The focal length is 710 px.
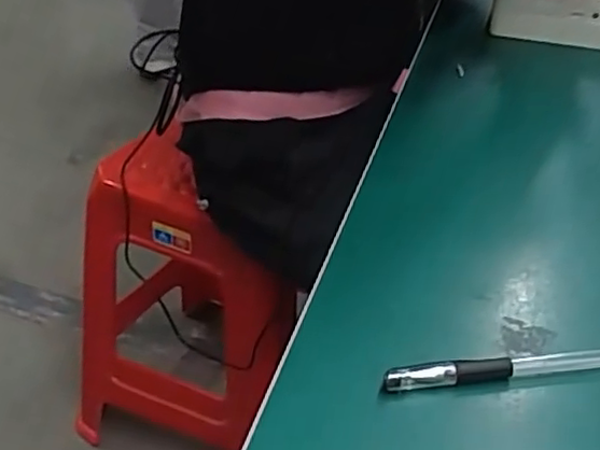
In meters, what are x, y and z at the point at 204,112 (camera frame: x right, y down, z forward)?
(-0.108, -0.126, 0.798)

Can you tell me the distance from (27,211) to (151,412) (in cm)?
85.0

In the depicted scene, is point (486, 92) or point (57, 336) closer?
point (486, 92)

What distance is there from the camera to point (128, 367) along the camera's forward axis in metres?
1.050

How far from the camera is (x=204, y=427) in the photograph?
1047 millimetres

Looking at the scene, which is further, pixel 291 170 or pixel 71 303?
pixel 71 303

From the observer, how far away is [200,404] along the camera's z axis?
102.5 centimetres

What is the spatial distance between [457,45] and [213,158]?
0.278 metres

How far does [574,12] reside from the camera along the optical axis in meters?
0.682

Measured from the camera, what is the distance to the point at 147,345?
1319 mm

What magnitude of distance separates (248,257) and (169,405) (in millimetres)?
345

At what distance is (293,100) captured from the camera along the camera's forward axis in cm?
75.8

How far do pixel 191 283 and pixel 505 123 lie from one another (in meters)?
0.830

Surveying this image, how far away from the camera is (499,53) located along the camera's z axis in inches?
27.23

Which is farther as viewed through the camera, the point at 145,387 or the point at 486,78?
the point at 145,387

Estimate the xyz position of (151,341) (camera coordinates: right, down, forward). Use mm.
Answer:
(-276, 217, 1321)

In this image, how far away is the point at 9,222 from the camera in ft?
5.745

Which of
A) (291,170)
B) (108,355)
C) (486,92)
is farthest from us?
(108,355)

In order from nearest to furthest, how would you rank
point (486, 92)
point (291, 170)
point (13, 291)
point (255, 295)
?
1. point (486, 92)
2. point (291, 170)
3. point (255, 295)
4. point (13, 291)

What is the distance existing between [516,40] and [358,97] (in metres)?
0.185

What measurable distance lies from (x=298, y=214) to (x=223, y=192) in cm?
12.3

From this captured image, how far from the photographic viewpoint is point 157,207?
0.907 metres

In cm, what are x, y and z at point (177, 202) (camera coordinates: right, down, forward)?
(-15.4, -2.8, 89.5)
